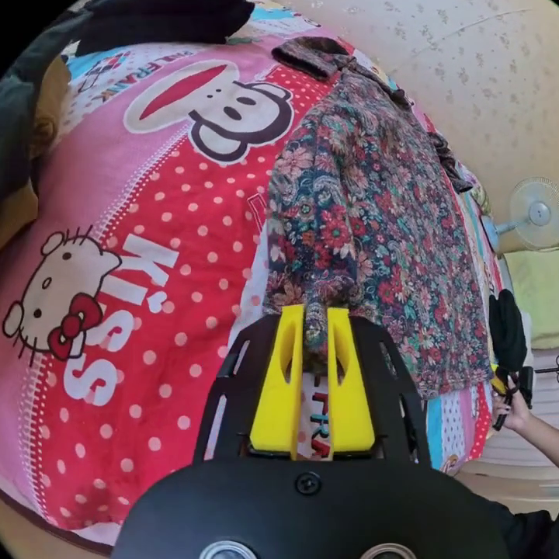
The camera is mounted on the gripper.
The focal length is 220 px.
The point at (266, 403) is how far from the camera? In mm, please. Roughly is fine. Say it as you would aloud.
Sixty-nine millimetres

The point at (417, 473) is how far from the camera? In mm, please. Roughly is fine. Say it as you would aloud.
Thirty-four millimetres

The point at (341, 407) is how far from the camera? In mm, please. Roughly is fine. Say it as you would aloud.
Sixty-four millimetres

The point at (349, 392) is how far from the camera? In mm, please. Roughly is fine. Say it as you would aloud.
Sixty-nine millimetres

